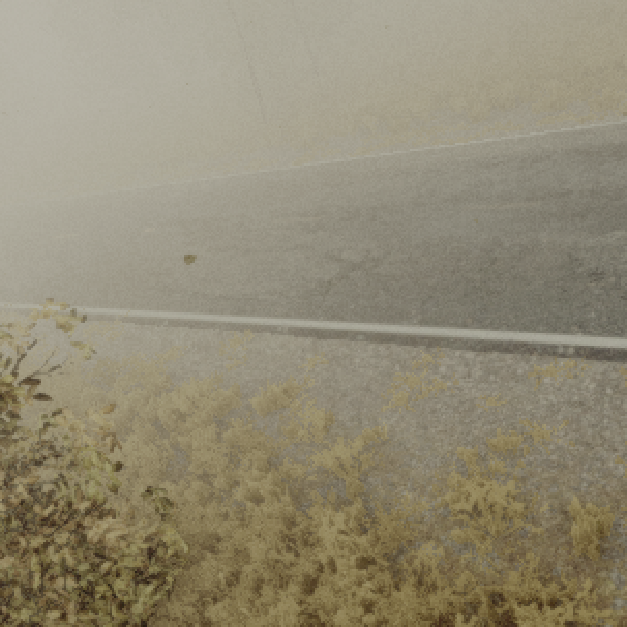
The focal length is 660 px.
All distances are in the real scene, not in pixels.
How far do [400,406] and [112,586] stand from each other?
179 inches

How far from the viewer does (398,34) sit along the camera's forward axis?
3007 centimetres

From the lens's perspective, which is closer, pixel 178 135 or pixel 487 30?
pixel 487 30

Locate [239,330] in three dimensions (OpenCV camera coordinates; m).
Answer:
(-1.39, 0.37, 12.45)

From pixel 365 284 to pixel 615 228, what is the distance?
4.09m

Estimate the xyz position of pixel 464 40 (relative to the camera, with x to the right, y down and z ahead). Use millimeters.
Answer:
(5464, -9687, 25178)

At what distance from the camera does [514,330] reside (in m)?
9.25

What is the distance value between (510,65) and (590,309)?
1310cm

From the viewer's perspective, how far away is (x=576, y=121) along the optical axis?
15143 millimetres

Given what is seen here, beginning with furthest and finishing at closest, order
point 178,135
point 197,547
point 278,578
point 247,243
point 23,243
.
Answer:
point 178,135 > point 23,243 > point 247,243 > point 197,547 > point 278,578

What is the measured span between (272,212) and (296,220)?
132 cm

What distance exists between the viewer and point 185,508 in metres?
8.41

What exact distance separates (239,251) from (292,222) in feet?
4.64

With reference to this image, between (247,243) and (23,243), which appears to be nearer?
(247,243)

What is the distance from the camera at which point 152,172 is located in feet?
86.5

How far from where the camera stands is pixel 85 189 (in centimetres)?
2757

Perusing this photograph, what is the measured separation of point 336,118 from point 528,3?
997cm

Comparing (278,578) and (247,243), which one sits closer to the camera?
(278,578)

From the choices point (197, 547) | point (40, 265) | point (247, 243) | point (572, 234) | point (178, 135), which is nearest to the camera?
point (197, 547)

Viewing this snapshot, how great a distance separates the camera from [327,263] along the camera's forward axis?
13.1m

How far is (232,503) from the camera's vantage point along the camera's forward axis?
8595 millimetres

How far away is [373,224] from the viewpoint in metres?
13.8

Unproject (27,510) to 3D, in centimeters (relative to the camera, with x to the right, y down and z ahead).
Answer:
(-261, 181, 589)
